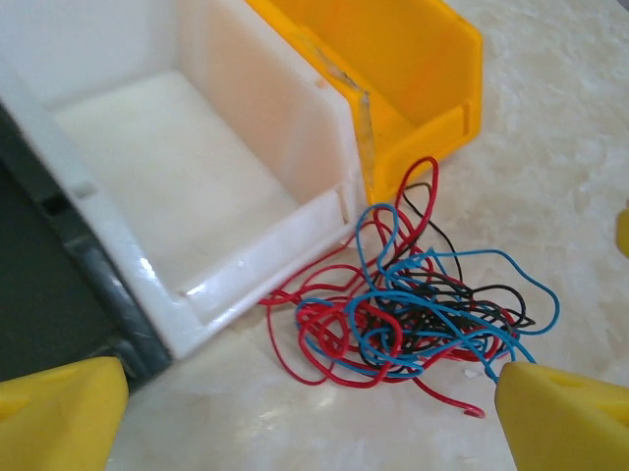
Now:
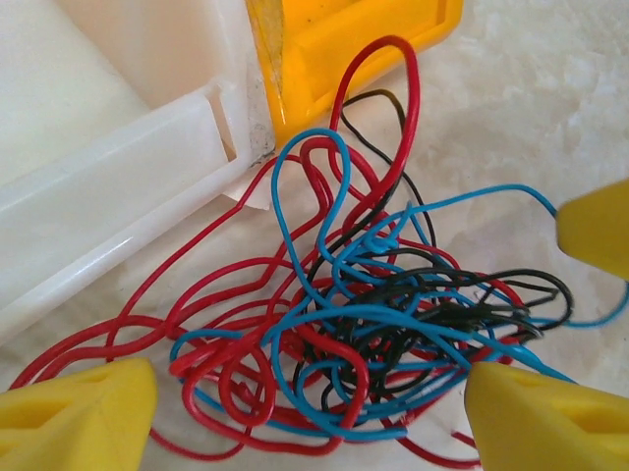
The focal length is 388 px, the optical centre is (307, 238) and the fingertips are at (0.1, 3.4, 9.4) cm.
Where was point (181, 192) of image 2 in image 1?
[321, 241]
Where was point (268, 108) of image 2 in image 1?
[366, 196]
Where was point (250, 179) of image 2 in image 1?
[352, 233]
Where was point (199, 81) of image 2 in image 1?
[330, 184]
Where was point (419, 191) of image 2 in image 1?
[454, 242]
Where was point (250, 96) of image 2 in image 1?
[357, 190]
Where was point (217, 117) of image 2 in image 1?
[341, 202]
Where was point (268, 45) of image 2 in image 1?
[367, 163]
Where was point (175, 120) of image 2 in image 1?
[320, 205]
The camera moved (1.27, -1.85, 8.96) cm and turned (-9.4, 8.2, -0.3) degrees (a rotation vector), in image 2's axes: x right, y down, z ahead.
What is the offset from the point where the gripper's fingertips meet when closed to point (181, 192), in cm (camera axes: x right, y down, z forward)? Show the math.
Same point in image 1: (321, 241)
Lens distortion: small
With the camera's turn undone = (321, 241) rotated by (9.4, -8.2, 0.3) degrees = (265, 177)
Shift in x = 265 - 181 = 84 px
Pixels from centre = 265 - 307 = -42 px
Depth = (focal length * move right - pixels from centre * move ahead) / shift = (388 * 1.27 - (-42) * 8.96) / 84 = (492.76 - (-376.32)) / 84 = 869.08 / 84 = 10.3 cm
Right of the camera = (x - centre x) * depth / focal length = (181 - 307) * 10.3 / 388 = -3.3 cm
Down from the camera = (y - centre y) * depth / focal length = (192 - 238) * 10.3 / 388 = -1.2 cm
From the fingertips = (right, down, depth) - fingertips = (-3.3, -1.2, 10.3) - (0.1, 3.4, 9.4) = (-3.4, -4.6, 0.9) cm
Between the fingers? no
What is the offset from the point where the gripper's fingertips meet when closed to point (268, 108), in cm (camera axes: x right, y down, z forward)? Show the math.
Same point in image 1: (366, 196)
Lens distortion: small
With the camera's turn undone = (366, 196) rotated by (9.4, -8.2, 0.3) degrees = (311, 131)
Shift in x = 311 - 268 = 43 px
Pixels from centre = 311 - 307 = 4 px
Depth = (focal length * move right - pixels from centre * move ahead) / shift = (388 * 1.27 - 4 * 8.96) / 43 = (492.76 - 35.84) / 43 = 456.92 / 43 = 10.6 cm
Right of the camera = (x - centre x) * depth / focal length = (268 - 307) * 10.6 / 388 = -1.1 cm
Down from the camera = (y - centre y) * depth / focal length = (108 - 238) * 10.6 / 388 = -3.6 cm
From the fingertips = (right, down, depth) - fingertips = (-1.1, -3.6, 10.6) - (0.1, 3.4, 9.4) = (-1.2, -7.0, 1.2) cm
Between the fingers? no
